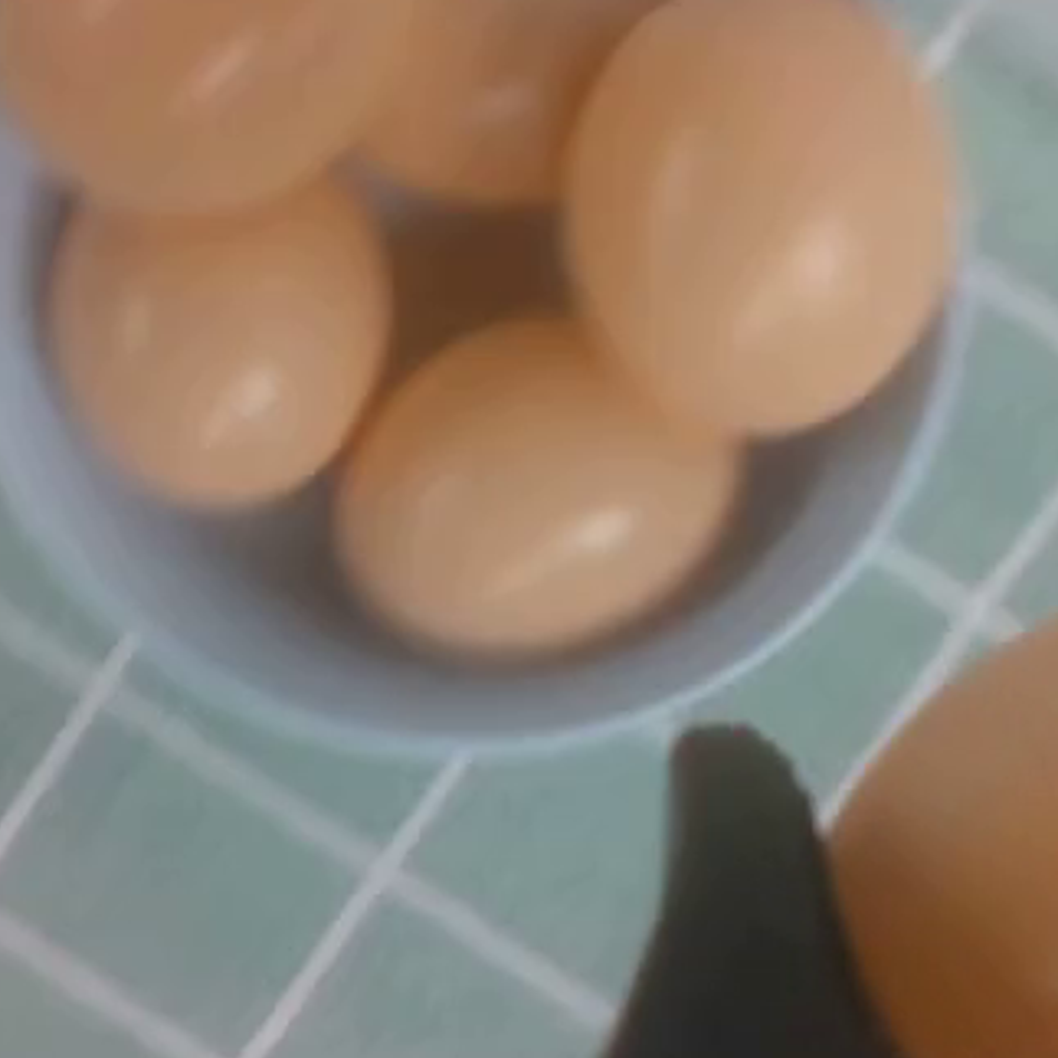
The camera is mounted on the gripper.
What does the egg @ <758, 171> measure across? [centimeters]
about 4 cm

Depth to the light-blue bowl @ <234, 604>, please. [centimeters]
about 26 cm

